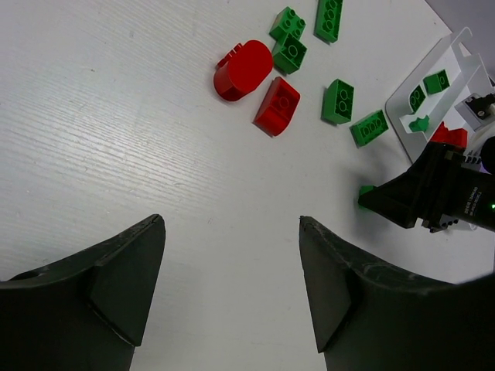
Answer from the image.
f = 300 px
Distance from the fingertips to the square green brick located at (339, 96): 29.8 centimetres.
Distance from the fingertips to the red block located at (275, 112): 20.9 centimetres.
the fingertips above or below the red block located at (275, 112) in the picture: Below.
